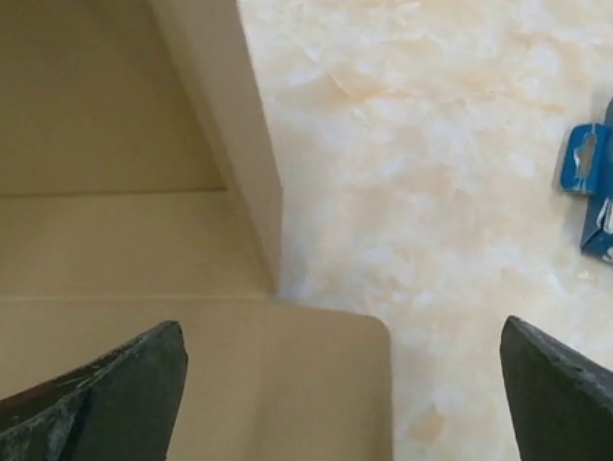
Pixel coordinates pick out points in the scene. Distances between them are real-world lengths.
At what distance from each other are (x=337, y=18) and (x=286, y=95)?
0.073m

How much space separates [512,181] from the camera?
1.095ft

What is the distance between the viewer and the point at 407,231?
0.319m

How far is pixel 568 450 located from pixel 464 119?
0.281 metres

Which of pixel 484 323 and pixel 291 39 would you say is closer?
pixel 484 323

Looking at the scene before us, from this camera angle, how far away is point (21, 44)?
0.208 meters

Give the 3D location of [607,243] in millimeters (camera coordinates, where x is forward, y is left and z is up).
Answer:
(292, -162, -7)

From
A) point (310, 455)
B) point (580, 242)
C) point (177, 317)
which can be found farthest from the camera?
point (580, 242)

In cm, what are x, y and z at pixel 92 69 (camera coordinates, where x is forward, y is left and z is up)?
(21.7, 7.7, 5.8)

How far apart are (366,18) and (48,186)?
228 millimetres

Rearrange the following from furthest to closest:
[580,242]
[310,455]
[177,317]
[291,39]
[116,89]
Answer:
[291,39], [580,242], [177,317], [310,455], [116,89]

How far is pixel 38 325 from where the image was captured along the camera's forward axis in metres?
0.283

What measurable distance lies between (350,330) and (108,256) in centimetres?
12.7

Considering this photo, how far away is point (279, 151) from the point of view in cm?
34.1

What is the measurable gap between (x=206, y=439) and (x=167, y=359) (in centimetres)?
13.9

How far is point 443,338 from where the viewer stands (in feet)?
0.958

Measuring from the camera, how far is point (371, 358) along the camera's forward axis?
27.8cm

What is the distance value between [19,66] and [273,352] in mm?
158

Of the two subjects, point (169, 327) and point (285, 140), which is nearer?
point (169, 327)

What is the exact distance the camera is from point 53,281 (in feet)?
0.956

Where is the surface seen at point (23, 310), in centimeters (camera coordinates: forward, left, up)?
(28.6, 13.6, -3.9)

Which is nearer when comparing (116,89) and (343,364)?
(116,89)

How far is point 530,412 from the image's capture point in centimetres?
12.1
